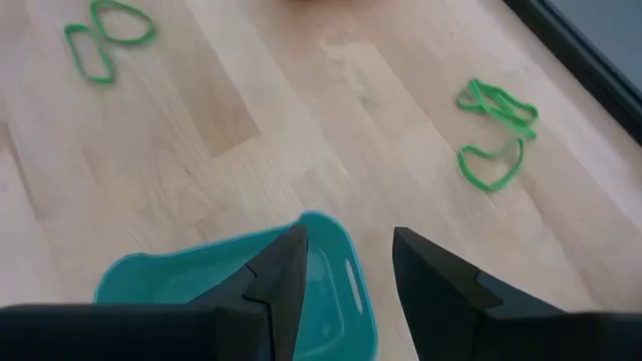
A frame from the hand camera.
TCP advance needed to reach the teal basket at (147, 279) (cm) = 8.0
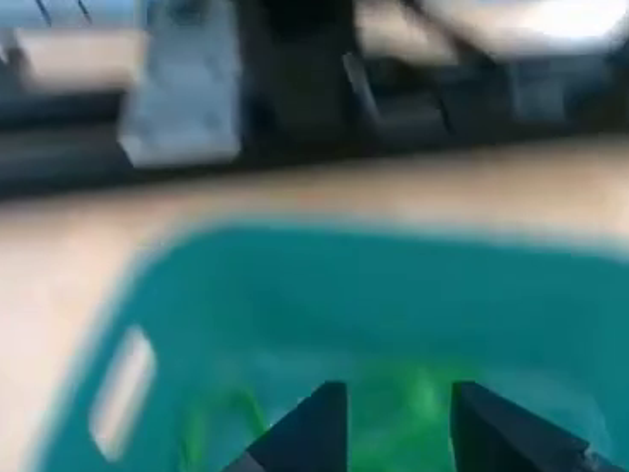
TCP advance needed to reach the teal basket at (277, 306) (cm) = 7.4
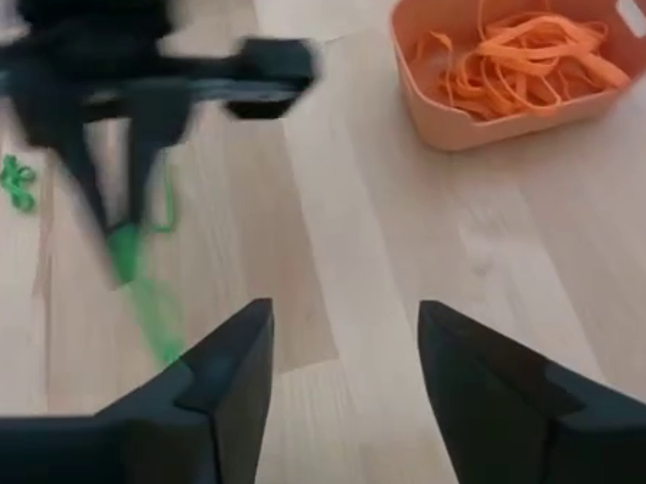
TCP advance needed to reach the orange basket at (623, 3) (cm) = 23.7
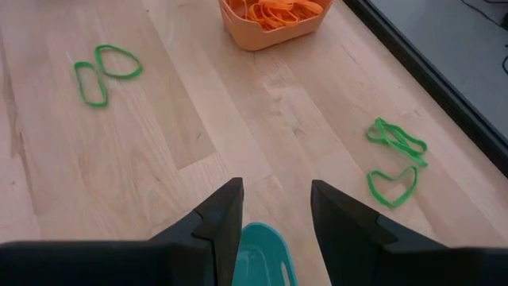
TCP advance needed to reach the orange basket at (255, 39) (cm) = 26.2
